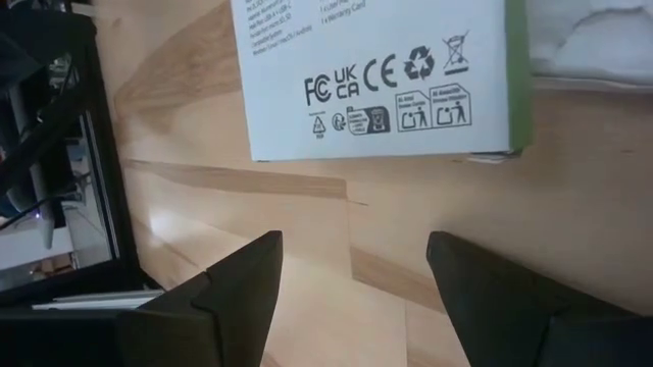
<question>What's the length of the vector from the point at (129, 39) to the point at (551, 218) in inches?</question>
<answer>12.2 inches</answer>
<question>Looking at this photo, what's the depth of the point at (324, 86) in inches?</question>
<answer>3.3 inches</answer>
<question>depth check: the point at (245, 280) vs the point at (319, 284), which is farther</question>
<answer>The point at (319, 284)</answer>
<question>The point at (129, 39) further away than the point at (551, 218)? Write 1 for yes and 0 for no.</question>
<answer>1</answer>
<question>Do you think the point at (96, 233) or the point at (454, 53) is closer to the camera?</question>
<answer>The point at (454, 53)</answer>
